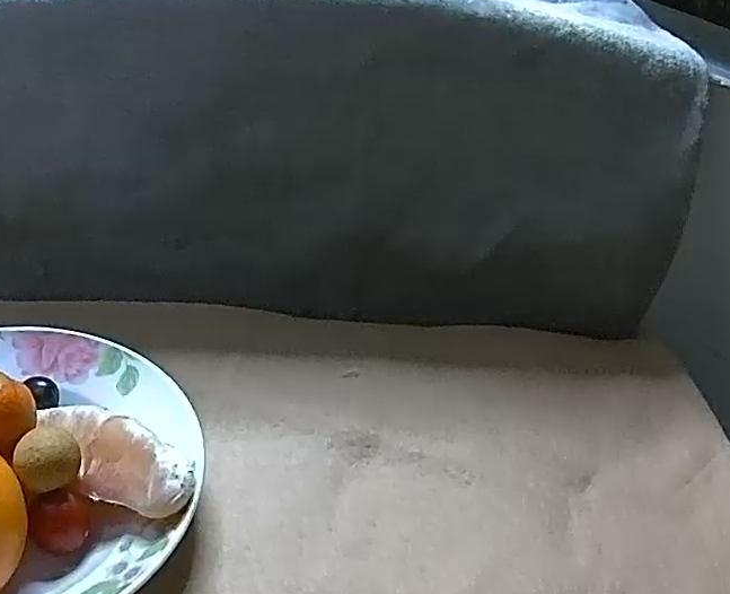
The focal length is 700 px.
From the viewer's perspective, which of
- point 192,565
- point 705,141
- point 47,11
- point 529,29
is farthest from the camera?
point 705,141

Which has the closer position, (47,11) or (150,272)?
(47,11)

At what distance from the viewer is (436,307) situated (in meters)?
0.40

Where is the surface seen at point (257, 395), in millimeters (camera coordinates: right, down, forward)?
(-51, 47, 324)

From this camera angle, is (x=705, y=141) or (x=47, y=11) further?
(x=705, y=141)

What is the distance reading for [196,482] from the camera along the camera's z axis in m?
0.23

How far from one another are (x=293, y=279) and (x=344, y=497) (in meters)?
0.15

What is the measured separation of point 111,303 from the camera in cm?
38.2

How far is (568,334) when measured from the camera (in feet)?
1.35

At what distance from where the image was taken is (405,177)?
1.179ft

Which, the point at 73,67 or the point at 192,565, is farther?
the point at 73,67

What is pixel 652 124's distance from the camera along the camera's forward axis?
344 mm

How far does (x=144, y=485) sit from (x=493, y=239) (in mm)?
235

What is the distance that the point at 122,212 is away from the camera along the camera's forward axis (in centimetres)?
35.7

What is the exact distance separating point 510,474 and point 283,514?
4.21 inches

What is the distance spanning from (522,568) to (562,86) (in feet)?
0.75

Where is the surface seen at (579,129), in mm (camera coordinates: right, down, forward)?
(115, -89, 347)

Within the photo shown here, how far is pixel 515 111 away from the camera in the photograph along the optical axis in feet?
1.12

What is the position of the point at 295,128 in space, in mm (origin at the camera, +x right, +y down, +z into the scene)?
(-31, -85, 342)

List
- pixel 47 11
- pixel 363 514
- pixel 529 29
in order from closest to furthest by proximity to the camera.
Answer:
1. pixel 363 514
2. pixel 47 11
3. pixel 529 29

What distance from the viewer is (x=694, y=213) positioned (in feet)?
1.24

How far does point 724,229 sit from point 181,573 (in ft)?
1.18

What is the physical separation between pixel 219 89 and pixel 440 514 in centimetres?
22.1
